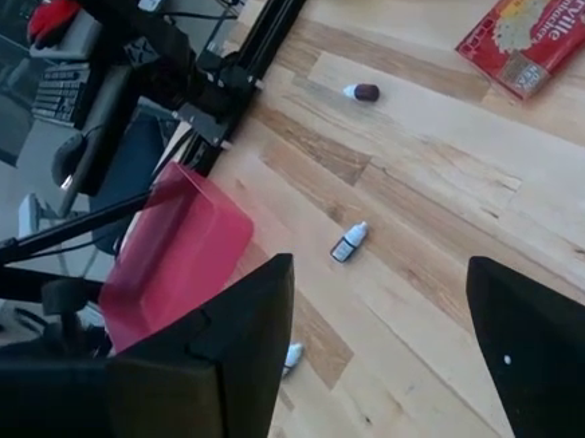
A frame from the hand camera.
1. Which of the bottle near 348,244 or the red food packet near 560,3 could be slid left, as the camera sees it, without getting any closer to the other?
the bottle
2. Which of the red food packet near 560,3 or the bottle near 348,244 sits with a smaller gap to the image's lower border?
the bottle
3. Supposing the image were spun a quarter turn twice, would the red food packet near 560,3 lie to the left or right of the bottle near 348,244?
left
